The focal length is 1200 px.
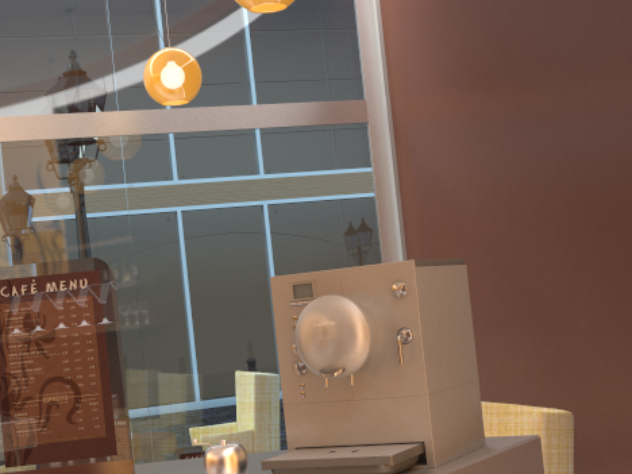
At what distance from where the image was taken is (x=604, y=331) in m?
5.15

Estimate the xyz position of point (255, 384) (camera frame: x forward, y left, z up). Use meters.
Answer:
(7.13, 0.36, -0.88)

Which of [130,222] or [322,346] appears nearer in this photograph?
[322,346]

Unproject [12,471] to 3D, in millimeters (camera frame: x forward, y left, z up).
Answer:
(2176, 552, -428)

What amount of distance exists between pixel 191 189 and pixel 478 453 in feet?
17.1

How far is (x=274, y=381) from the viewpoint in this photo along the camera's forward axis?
7162 mm

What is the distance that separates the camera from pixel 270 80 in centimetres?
732

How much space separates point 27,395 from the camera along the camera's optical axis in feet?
7.18

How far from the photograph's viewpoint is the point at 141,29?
23.3ft

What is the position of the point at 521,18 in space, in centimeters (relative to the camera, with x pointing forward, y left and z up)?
(571, -98, 104)

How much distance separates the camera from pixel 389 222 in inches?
294

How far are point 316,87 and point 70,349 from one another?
17.6 feet

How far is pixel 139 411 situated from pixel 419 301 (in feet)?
17.0

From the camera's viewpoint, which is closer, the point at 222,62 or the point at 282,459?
the point at 282,459

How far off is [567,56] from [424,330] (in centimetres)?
358

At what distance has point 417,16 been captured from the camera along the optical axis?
6.95 m

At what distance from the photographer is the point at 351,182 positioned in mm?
7423

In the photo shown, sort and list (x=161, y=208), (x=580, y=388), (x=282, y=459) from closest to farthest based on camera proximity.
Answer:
(x=282, y=459), (x=580, y=388), (x=161, y=208)

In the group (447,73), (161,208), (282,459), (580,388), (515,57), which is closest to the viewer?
(282,459)

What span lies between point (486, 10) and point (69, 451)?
440 cm

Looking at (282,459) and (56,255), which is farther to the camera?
(56,255)

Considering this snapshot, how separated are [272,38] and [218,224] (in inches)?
47.2

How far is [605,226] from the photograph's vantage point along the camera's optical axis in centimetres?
506
